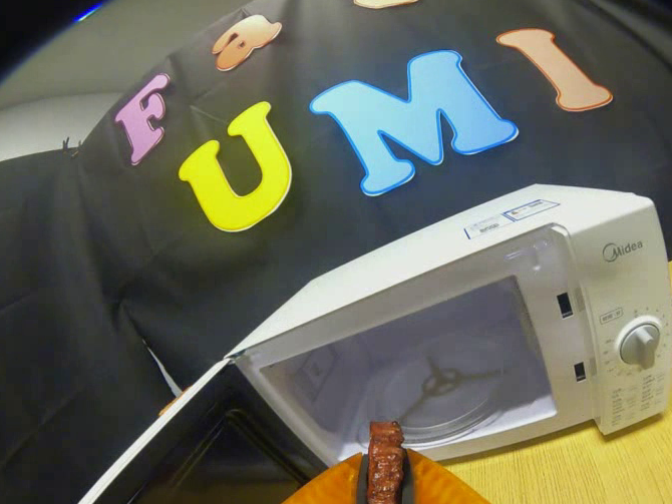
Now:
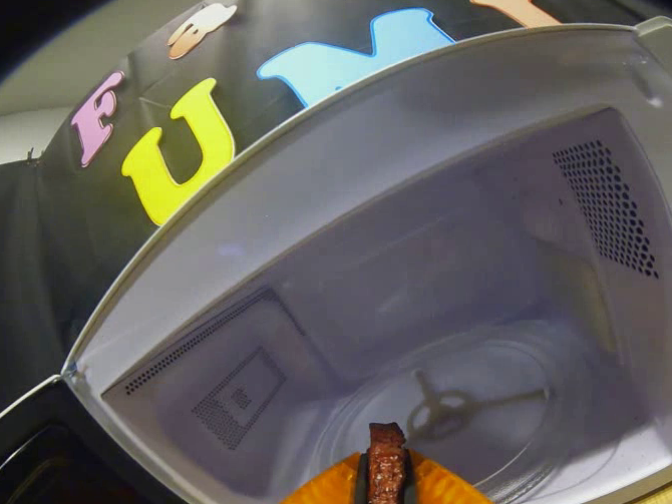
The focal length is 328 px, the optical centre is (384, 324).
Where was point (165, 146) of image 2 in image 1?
[224, 160]
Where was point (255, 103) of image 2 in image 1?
[307, 131]
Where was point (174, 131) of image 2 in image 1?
[231, 147]
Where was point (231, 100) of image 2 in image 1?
[284, 123]
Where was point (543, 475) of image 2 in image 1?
[491, 411]
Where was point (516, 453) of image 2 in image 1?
[480, 401]
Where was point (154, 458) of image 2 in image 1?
[291, 401]
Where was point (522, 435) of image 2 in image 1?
[484, 392]
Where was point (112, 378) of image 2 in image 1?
[276, 358]
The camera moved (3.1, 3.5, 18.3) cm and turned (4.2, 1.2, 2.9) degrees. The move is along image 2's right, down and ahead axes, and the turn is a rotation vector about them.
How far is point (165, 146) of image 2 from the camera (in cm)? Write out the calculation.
In image 1: (224, 160)
Lens distortion: too large to triangulate
Estimated depth ≈ 45.3 cm
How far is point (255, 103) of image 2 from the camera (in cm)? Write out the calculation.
In image 1: (307, 131)
Lens distortion: too large to triangulate
Estimated depth ≈ 40.3 cm
